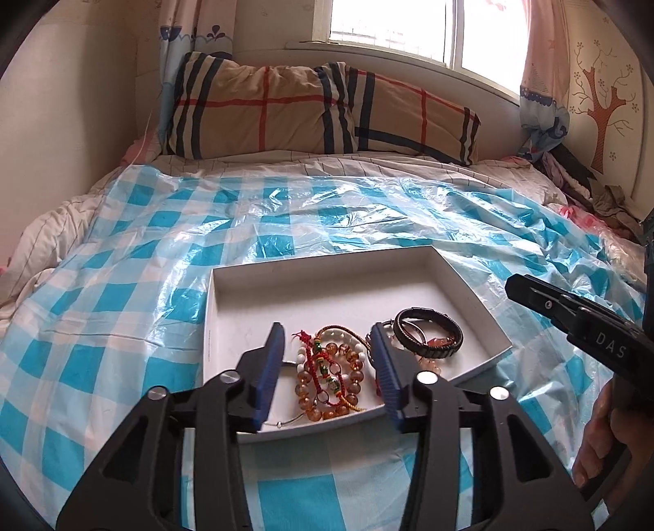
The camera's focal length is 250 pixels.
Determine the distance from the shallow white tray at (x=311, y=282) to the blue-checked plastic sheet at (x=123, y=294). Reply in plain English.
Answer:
Going straight from the shallow white tray at (x=311, y=282) to the blue-checked plastic sheet at (x=123, y=294) covers 24.7 centimeters.
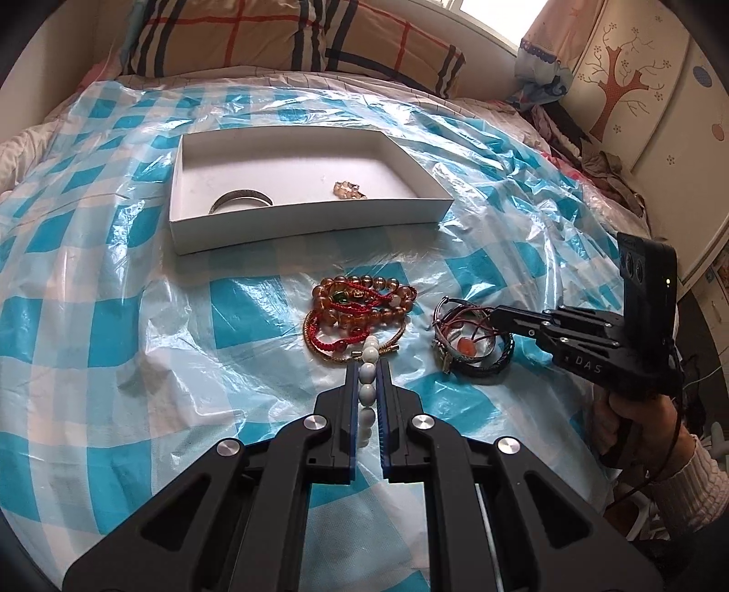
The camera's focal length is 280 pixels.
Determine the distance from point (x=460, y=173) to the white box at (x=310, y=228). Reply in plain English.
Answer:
Going straight from point (x=460, y=173) to the white box at (x=310, y=228) covers 31.0 centimeters.
